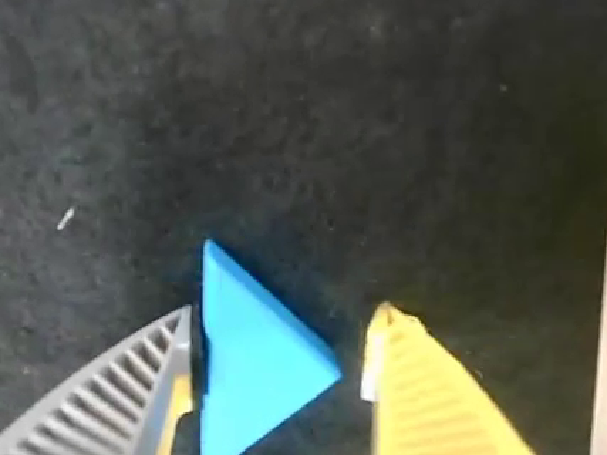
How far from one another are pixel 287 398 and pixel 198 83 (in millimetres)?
56

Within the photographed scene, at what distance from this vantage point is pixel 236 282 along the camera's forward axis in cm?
10.3

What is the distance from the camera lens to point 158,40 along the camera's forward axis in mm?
89

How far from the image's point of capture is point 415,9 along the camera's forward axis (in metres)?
0.09

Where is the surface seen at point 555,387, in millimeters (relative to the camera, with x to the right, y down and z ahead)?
(45, 29, 123)

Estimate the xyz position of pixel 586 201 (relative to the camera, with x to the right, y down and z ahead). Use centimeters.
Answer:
(4.4, -0.4, 10.7)

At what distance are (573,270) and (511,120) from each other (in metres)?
0.03

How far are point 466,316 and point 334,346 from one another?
2.3cm

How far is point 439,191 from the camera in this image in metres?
0.10

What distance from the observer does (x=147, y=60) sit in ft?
0.30

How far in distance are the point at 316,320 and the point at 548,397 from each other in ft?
0.15

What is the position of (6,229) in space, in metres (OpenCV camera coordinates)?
(-0.047, 0.000, 0.099)

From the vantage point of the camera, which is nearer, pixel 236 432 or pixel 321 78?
pixel 321 78

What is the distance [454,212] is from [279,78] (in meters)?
0.04

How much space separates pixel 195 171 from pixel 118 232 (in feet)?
0.05

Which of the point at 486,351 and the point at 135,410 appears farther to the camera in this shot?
the point at 486,351

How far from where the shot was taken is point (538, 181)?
0.344 ft

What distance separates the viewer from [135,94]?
0.302ft

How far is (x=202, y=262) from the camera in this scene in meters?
0.10

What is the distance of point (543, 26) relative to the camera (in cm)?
9.5
